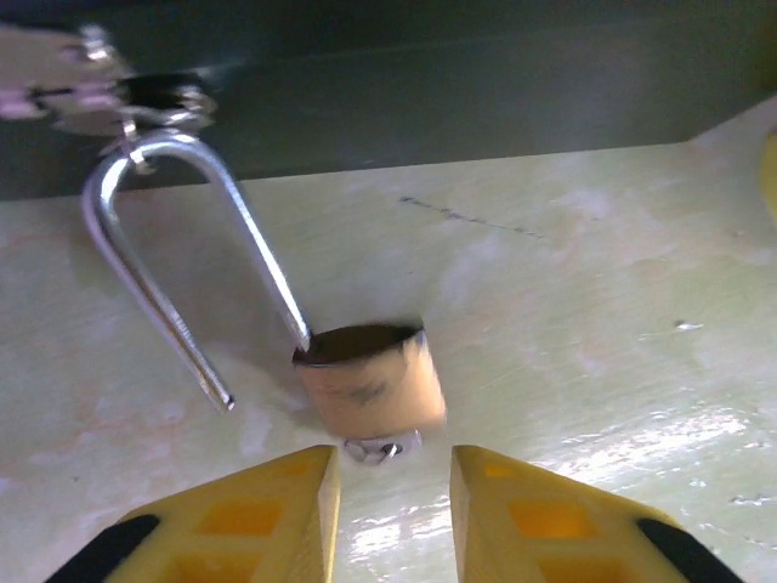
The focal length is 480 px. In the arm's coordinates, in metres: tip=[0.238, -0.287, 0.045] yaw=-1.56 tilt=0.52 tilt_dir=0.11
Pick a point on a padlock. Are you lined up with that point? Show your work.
Padlock: pixel (370, 383)
Going straight down, the gripper lands at: (398, 420)
Error right in the image ≈ -0.006 m
Error up in the image ≈ 0.009 m
Image right, in the arm's axes = (cos(yaw), sin(yaw)) = (cos(-1.56), sin(-1.56)) = (0.011, -1.000)
Image up, in the arm's axes = (-sin(yaw), cos(yaw)) = (1.000, 0.011)
Move = error right × image right + error up × image up = -0.006 × (0.011, -1.000) + 0.009 × (1.000, 0.011) = (0.009, 0.006) m
New position = tip + move = (0.238, -0.287) + (0.009, 0.006) = (0.247, -0.281) m
Length of the move = √(0.009² + 0.006²) = 0.011 m
Lined up (within 0.02 m)? 0.011 < 0.02, so yes
